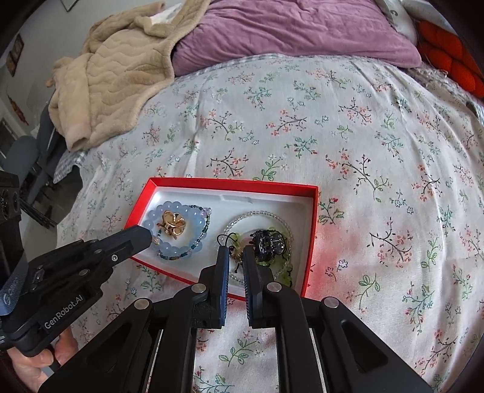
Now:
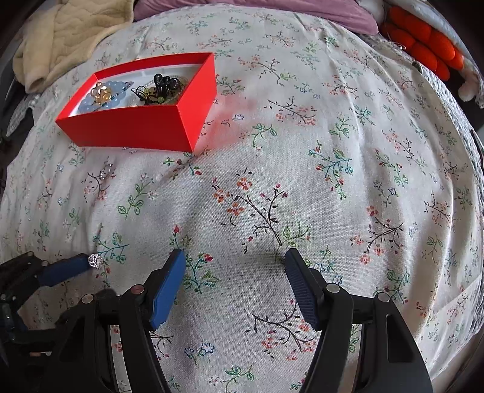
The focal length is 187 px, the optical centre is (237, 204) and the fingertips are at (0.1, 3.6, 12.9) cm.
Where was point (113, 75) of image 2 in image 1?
[179, 187]
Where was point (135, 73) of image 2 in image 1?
[210, 195]
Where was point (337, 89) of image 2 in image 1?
[425, 189]
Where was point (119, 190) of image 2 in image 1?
[219, 343]
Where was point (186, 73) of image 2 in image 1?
[282, 208]
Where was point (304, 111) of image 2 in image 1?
[401, 242]
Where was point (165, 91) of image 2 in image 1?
[269, 255]
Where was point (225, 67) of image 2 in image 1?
[313, 172]
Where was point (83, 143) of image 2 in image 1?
[154, 266]
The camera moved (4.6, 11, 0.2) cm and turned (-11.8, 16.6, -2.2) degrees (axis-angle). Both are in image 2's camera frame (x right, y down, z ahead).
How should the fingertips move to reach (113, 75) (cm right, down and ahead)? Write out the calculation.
Match in image 1: (179, 187)
Lens distortion: too large to triangulate
Depth ~ 15.8 cm
Right of the camera ~ -16.1 cm
Down from the camera ~ -16.9 cm
From the fingertips = (right, down, depth) - fingertips = (-16.1, -16.9, 15.8) - (0.1, 3.6, 12.9) = (-16.2, -20.5, 2.9) cm
Between the fingers? no
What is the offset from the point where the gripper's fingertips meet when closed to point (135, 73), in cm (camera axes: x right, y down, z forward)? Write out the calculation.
Match in image 1: (210, 195)
Lens distortion: too large to triangulate
Depth ~ 15.6 cm
Right of the camera ~ -12.1 cm
Down from the camera ~ -15.6 cm
From the fingertips = (right, down, depth) - fingertips = (-12.1, -15.6, 15.6) - (0.1, 3.6, 12.9) = (-12.2, -19.2, 2.7) cm
Between the fingers? no
